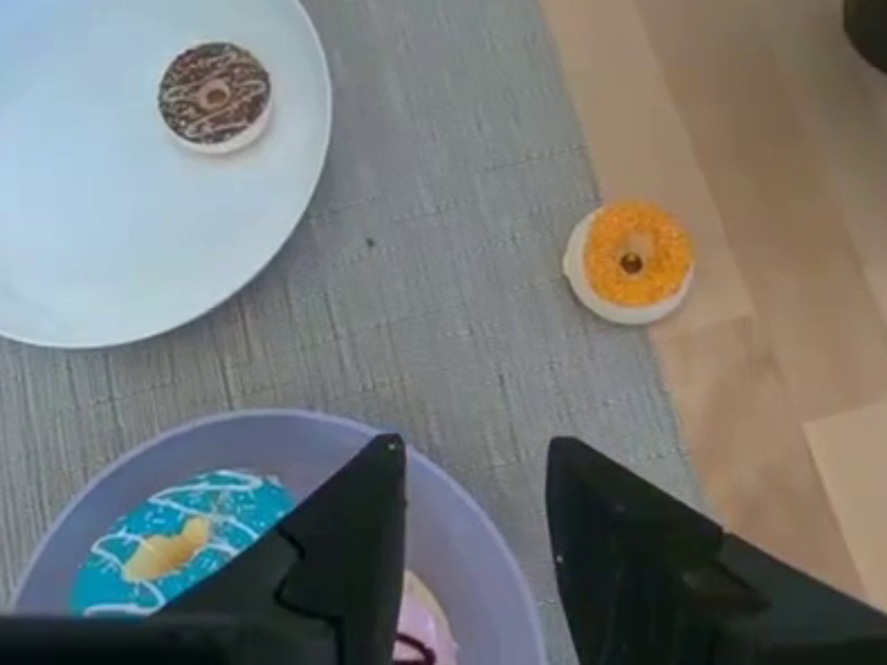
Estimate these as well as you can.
In this image, the farther of the white plate located at (81, 232) and the orange mini donut from the gripper's fingertips is the white plate.
Keeping the gripper fixed, to line up with it the purple plate located at (295, 445) would have to be pushed in this view to the right.
The way the white plate located at (81, 232) must go, vertically in the frame, to land at the purple plate located at (295, 445) is down.
